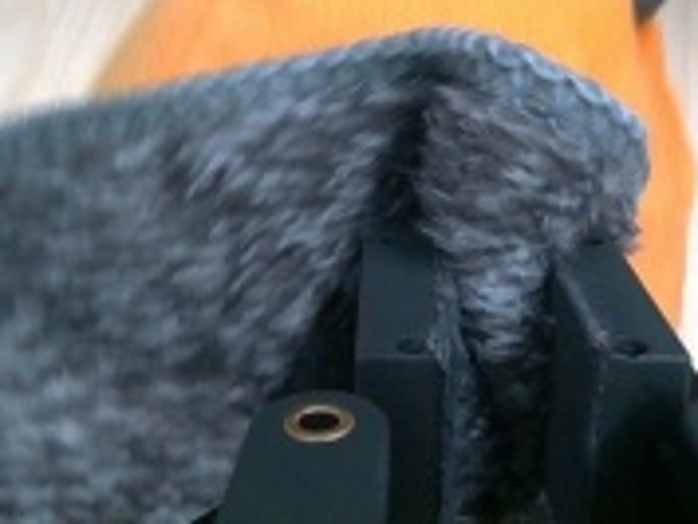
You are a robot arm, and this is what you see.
How far are pixel [329, 139] and pixel [368, 518] from each other? In cm, please. Return JSON.
Answer:
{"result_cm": 4.6}
What's the depth of pixel [112, 364] in this frame? In cm, please. Return JSON.
Answer:
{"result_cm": 9.7}
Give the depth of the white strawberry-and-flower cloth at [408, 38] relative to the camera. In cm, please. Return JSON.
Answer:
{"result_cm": null}
Locate any cloth with one point. Return JSON.
Answer:
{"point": [163, 289]}
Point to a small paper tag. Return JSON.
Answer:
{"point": null}
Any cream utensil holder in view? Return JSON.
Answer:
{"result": false}
